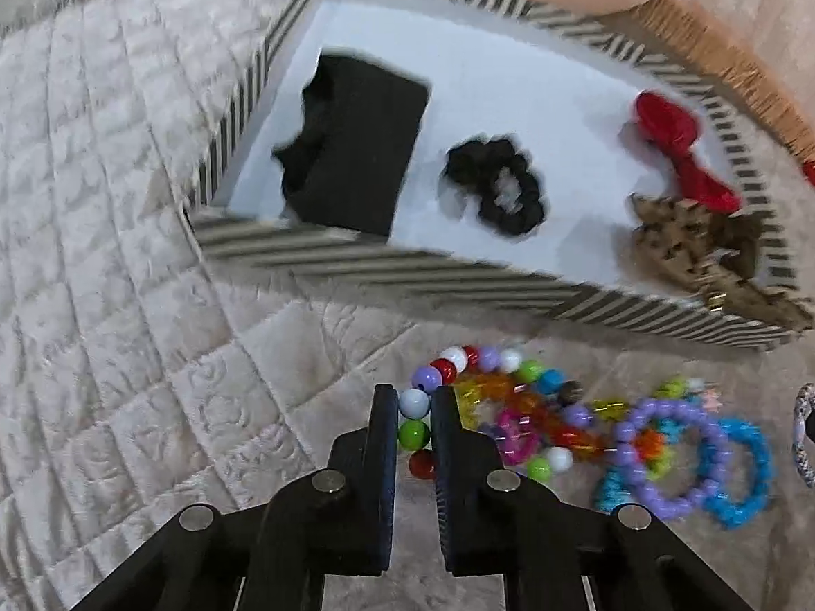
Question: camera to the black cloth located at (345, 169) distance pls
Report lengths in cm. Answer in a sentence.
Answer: Measured from the camera, the black cloth located at (345, 169) is 13.7 cm away.

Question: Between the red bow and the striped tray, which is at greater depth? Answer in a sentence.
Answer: For the red bow versus the striped tray, the deeper object is the red bow.

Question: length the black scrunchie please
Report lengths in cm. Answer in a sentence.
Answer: The physical length of the black scrunchie comes to roughly 4.9 cm.

